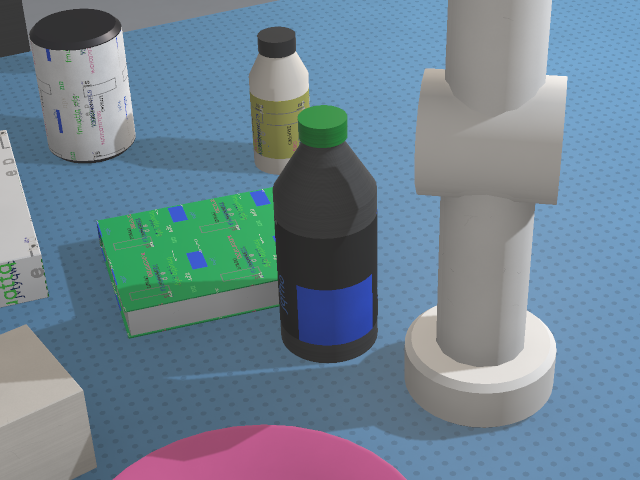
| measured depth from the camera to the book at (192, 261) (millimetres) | 874 |
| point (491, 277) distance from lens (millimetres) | 714 |
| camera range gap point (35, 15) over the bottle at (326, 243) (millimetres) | 2118 |
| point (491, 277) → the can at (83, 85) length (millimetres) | 426 |
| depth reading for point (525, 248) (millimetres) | 715 |
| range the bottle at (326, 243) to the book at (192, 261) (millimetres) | 148 |
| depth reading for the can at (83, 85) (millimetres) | 993 |
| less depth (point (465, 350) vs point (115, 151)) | point (465, 350) |
